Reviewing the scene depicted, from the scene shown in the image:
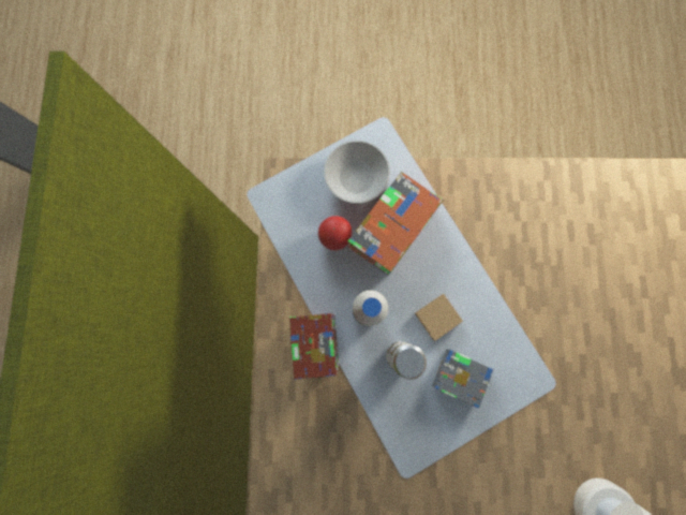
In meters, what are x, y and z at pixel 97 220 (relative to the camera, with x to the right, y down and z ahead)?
(-0.369, -0.055, 0.586)

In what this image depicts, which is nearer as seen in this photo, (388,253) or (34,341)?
(34,341)

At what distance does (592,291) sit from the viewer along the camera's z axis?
0.763 meters

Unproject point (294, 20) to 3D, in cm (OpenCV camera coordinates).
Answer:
(-22.2, -107.8, 178.5)

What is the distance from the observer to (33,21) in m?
1.809

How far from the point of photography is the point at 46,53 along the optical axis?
1.781 m

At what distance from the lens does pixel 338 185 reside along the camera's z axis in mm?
796

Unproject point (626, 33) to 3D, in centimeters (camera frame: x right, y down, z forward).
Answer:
(126.4, -99.6, 174.5)

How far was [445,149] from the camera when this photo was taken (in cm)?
166.9

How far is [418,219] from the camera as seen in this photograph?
0.727 meters

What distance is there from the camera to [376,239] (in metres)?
0.722

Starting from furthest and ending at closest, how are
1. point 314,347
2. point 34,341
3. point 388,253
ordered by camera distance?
point 388,253, point 314,347, point 34,341

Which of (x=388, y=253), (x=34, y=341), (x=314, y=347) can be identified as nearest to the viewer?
(x=34, y=341)

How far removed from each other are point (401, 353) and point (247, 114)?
1.437 meters

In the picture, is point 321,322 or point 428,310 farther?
point 428,310

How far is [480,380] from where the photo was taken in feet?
2.328

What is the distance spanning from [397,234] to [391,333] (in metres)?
0.191

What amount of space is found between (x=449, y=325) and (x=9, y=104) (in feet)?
6.964

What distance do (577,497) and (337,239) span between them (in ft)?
2.055

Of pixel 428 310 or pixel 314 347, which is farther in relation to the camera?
pixel 428 310

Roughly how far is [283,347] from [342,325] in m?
0.121

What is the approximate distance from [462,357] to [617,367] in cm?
30.2

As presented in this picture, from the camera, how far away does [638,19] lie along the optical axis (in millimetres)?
1755
